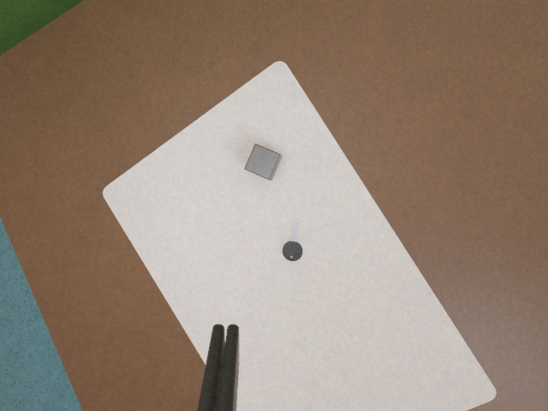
Q: To aim at the block near column 263, row 162, where should the TCP go, across and up or down (inches)?
A: Right: 0.8 inches / up: 0.6 inches
Q: From fingertips to the key near column 293, row 247, what's the distance (inches)?
A: Around 11.1 inches
Q: How far sideways, vertically and forward or back is the spot at column 281, row 382 from the tool tip (inches)?
A: Right: 1.9 inches / down: 11.2 inches / forward: 8.3 inches
Q: Robot, how far forward along the gripper's pointing direction is the block near column 263, row 162 from your fingertips (inches)?
A: Around 10.4 inches
Q: In the approach direction, what's the distance between the fingertips and the spot at column 238, row 162 (inches)?
A: Around 11.9 inches
Q: Does the TCP fall short of the spot at column 379, row 80 after 20 inches along its heading? (Y/N)
A: N
Q: Relative to the hand, does the spot at column 379, row 80 fall on the left or right?
A: Right
Q: Which way, up or down in its own camera frame, should the end effector shift to point directly at the spot at column 379, row 80?
A: Up
